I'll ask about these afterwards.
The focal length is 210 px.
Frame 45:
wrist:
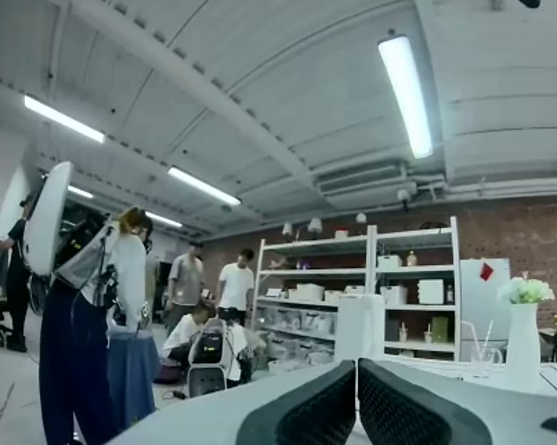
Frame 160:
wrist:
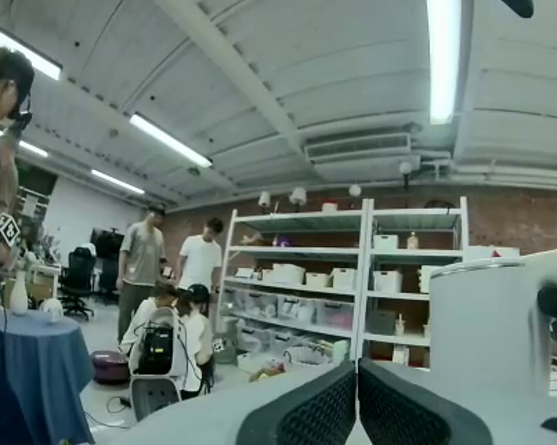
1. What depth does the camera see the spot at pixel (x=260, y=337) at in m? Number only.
2.17
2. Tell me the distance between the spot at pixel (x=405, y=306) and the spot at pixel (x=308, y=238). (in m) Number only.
1.61
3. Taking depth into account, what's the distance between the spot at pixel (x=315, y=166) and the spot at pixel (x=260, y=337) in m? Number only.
2.19
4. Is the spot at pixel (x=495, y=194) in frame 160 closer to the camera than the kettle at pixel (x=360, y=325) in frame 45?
No.
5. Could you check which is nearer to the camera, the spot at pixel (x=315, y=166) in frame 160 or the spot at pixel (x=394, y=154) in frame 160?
spot at pixel (x=394, y=154) in frame 160
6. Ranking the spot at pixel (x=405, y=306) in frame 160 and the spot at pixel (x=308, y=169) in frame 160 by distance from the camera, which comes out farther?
spot at pixel (x=308, y=169) in frame 160
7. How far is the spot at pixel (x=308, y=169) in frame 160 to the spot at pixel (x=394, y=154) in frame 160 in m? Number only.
1.52
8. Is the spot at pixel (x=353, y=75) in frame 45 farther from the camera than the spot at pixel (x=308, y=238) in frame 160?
No.
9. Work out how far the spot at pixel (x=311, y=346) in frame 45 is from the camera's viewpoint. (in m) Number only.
2.26
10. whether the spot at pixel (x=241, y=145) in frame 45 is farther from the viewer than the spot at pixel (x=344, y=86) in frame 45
Yes.
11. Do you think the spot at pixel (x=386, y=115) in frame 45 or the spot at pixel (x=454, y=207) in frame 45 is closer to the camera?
spot at pixel (x=386, y=115) in frame 45
